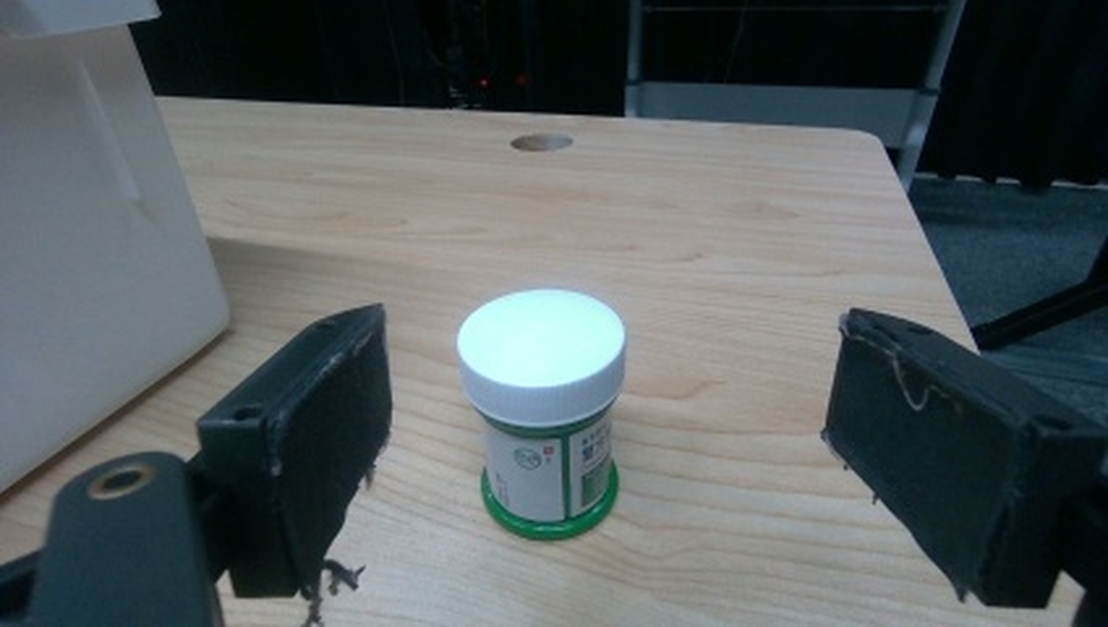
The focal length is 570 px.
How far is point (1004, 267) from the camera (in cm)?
142.4
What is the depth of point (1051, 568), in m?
0.063
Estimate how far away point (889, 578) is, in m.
0.139
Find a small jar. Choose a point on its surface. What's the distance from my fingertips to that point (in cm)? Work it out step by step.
Where the fingertips would meet: at (598, 346), depth ≈ 11.2 cm
Small jar: at (544, 338), depth ≈ 13.8 cm
Forward = object depth − fingertip depth = 13.8 − 11.2 = 2.6 cm
Right of the fingertips ≈ -1.1 cm
Down from the fingertips ≈ 0.0 cm
Distance = √(forward² + right² + down²) = √(2.6² + (-1.1)² + 0.0²) = 2.8 cm
